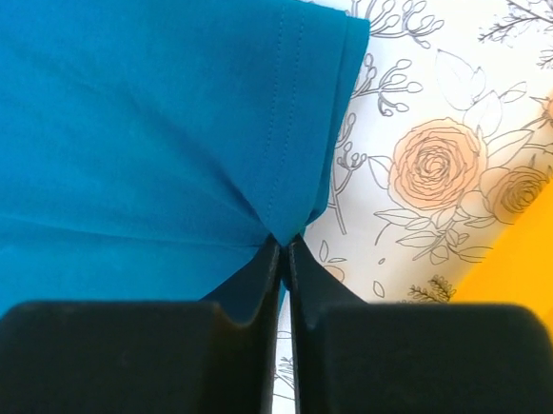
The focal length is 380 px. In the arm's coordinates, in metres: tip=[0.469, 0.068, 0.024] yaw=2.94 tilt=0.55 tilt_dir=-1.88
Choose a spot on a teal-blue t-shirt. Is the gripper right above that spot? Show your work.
Teal-blue t-shirt: at (166, 102)
Where the gripper would land: (283, 230)
Gap right in the picture ≈ -0.041 m
Gap up in the picture ≈ 0.053 m
Picture right, in the arm's axes = (cos(yaw), sin(yaw)) = (cos(2.94), sin(2.94)) = (-0.980, 0.200)
Picture up, in the arm's axes = (-sin(yaw), cos(yaw)) = (-0.200, -0.980)
Move = gap right × picture right + gap up × picture up = -0.041 × (-0.980, 0.200) + 0.053 × (-0.200, -0.980) = (0.030, -0.060) m
New position = tip + move = (0.469, 0.068) + (0.030, -0.060) = (0.499, 0.008) m
Length of the move = √(0.030² + (-0.060)²) = 0.067 m
Lined up (within 0.02 m)? 0.067 ≥ 0.02, so no
